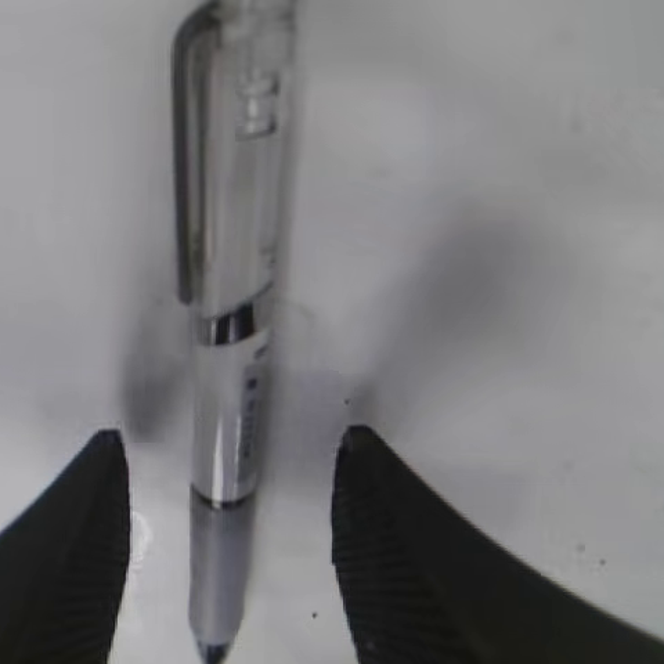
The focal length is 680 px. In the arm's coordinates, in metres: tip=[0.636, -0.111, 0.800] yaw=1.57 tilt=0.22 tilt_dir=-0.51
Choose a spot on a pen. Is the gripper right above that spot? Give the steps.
Pen: pixel (233, 51)
Going straight down, the gripper lands at: (227, 447)
Error right in the picture ~ 0.000 m
Error up in the picture ~ 0.068 m
Picture right, in the arm's axes = (cos(yaw), sin(yaw)) = (cos(1.57), sin(1.57)) = (0.001, 1.000)
Picture up, in the arm's axes = (-sin(yaw), cos(yaw)) = (-1.000, 0.001)
Move = error right * picture right + error up * picture up = 0.000 * (0.001, 1.000) + 0.068 * (-1.000, 0.001) = (-0.068, 0.000) m
Target = tip + move = (0.636, -0.111) + (-0.068, 0.000) = (0.568, -0.111) m
Distance to move = sqrt((-0.068)**2 + 0.000**2) = 0.068 m
Lined up (within 0.02 m)? 0.068 >= 0.02, so no
